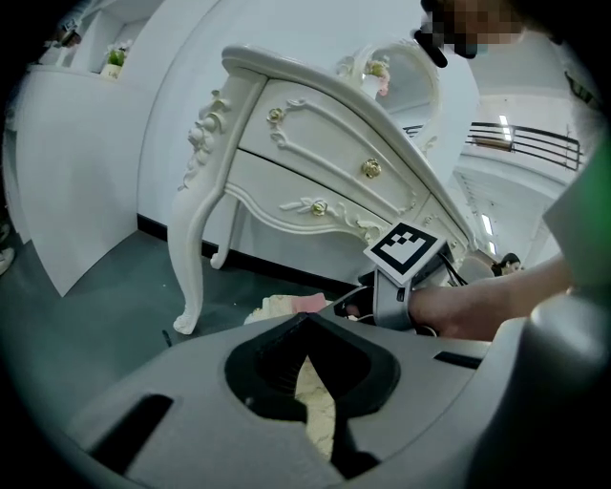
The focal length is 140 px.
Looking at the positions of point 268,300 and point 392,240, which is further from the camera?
point 268,300

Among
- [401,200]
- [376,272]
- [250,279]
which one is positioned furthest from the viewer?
[250,279]

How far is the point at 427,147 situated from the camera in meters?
0.551

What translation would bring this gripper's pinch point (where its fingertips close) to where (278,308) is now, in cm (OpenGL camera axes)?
(-5.2, -5.4, -10.7)

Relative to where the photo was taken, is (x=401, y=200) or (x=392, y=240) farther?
(x=401, y=200)

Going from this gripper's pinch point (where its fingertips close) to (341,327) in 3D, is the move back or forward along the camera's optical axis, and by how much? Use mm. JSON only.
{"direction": "back", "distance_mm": 26}

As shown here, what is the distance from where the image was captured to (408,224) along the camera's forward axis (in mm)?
141

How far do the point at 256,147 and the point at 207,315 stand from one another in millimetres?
635

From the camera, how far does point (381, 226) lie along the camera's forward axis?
29.6 centimetres

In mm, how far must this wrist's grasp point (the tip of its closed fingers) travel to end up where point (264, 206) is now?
171

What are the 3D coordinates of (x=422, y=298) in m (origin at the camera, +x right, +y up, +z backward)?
(0.098, -0.047, -0.096)

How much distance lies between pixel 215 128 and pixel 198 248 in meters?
0.234

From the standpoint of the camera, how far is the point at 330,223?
259 millimetres

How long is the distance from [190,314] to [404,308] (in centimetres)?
55.2

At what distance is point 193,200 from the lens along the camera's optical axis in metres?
0.200

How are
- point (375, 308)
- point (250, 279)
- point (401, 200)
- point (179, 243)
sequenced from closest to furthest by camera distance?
point (375, 308), point (179, 243), point (401, 200), point (250, 279)

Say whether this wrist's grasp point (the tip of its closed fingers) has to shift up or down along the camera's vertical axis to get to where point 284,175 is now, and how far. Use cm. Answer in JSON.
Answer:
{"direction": "up", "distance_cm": 15.2}

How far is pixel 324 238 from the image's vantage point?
2.581 feet

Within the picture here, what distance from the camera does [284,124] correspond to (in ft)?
0.536

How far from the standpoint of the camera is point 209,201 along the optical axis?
0.700ft

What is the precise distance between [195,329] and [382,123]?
787 mm

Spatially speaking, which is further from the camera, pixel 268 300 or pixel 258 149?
pixel 268 300

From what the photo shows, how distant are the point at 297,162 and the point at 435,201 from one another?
358 millimetres

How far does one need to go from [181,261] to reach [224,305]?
0.424 m

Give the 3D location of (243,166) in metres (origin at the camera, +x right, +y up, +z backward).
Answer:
(-0.096, 0.117, -0.199)

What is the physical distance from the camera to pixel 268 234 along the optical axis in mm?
731

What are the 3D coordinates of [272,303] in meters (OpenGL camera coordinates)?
(-0.056, -0.105, -0.232)
